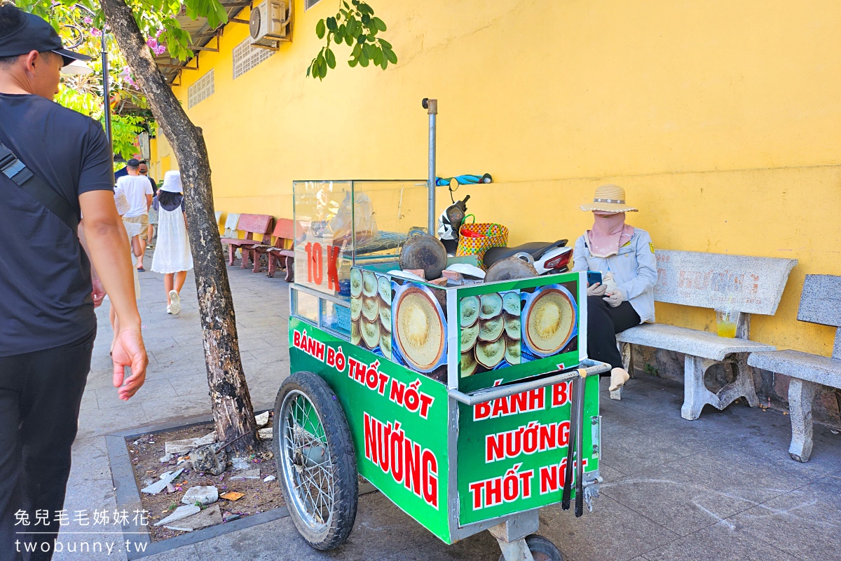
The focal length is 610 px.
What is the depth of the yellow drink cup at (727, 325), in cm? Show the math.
Edge pixels: (727, 309), (727, 337)
Actual span ≈ 19.1 cm
Apparent span = 337 − 309 = 28 px
Distance from the camera = focal length × actual span / apparent span = 610 × 19.1 / 28 = 416.1 cm
